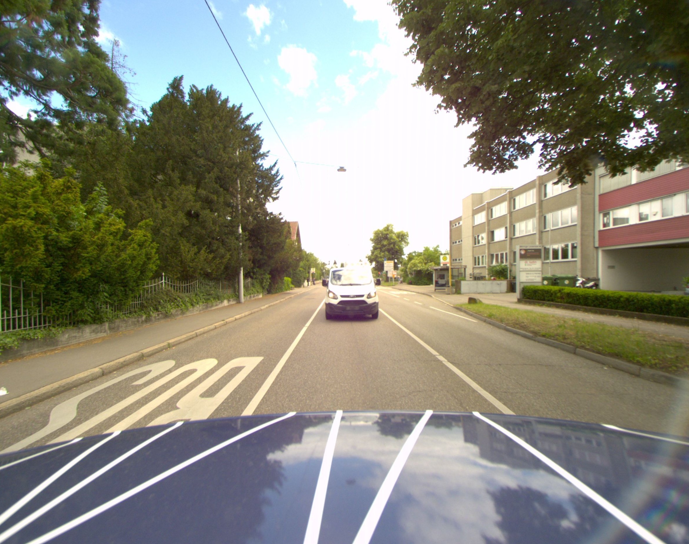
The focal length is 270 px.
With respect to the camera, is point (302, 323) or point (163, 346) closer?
point (163, 346)

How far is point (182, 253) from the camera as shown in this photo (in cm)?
997

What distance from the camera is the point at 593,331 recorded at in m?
7.53

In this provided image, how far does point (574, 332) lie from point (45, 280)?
40.9 feet

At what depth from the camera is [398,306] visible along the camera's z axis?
52.9ft

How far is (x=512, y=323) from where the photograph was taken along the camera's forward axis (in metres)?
8.76

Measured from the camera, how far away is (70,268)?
587 centimetres

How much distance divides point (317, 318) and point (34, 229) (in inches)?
319

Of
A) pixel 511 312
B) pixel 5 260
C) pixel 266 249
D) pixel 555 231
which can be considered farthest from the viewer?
pixel 555 231

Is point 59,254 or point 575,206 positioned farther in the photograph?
point 575,206

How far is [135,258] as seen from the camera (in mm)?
6789

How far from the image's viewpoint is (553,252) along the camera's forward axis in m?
27.0

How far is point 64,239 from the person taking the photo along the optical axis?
5.66m

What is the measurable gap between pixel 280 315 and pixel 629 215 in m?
27.2

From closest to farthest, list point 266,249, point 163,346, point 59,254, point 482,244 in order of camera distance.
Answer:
point 59,254 → point 163,346 → point 266,249 → point 482,244

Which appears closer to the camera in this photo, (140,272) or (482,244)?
(140,272)

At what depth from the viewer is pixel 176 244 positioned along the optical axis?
34.9ft

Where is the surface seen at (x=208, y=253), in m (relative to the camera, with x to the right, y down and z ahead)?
(-6.66, -0.91, 12.90)

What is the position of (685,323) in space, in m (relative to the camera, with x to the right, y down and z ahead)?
(10.06, 1.51, 8.00)

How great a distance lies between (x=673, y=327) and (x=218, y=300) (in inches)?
666

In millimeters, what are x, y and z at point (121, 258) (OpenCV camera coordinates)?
(-5650, -331, 6627)

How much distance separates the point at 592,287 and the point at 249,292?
27.1 meters

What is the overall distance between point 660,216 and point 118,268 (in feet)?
99.2
